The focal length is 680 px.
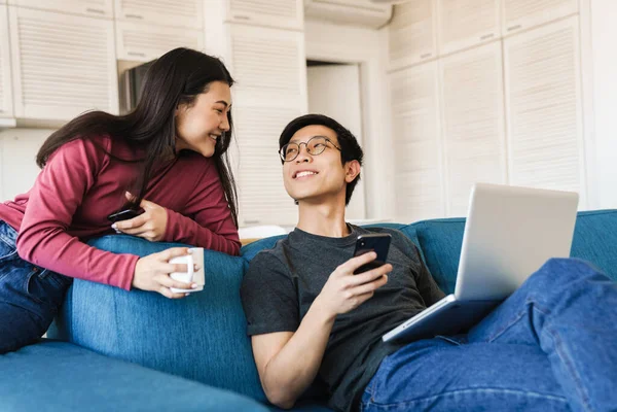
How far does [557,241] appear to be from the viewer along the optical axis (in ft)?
5.32

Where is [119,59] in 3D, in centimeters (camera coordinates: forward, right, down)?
(470, -130, -101)

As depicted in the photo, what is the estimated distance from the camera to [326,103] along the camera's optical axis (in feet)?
20.8

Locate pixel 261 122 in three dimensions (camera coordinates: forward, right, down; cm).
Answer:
(520, -36, -64)

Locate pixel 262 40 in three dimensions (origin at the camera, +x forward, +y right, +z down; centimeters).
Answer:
(515, -35, -125)

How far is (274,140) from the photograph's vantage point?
5.30 metres

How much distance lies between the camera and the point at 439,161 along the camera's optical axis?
581 centimetres

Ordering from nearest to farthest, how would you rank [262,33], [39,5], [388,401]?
[388,401] < [39,5] < [262,33]

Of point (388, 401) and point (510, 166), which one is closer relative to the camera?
point (388, 401)

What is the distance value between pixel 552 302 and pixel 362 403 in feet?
1.57

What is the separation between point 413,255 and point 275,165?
3402 mm

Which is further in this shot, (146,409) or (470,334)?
(470,334)

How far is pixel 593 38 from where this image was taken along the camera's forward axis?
457cm

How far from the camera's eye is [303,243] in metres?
1.83

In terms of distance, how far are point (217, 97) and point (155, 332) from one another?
2.23 feet

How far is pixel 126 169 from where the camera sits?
1.73 m

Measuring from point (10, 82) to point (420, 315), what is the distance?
368 cm

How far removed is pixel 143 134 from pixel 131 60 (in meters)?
3.18

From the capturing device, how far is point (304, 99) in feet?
17.6

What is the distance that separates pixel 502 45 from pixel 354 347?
4.20 metres

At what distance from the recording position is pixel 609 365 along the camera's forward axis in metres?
1.14

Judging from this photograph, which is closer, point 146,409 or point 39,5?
point 146,409

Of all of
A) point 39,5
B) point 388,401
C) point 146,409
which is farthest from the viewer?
point 39,5
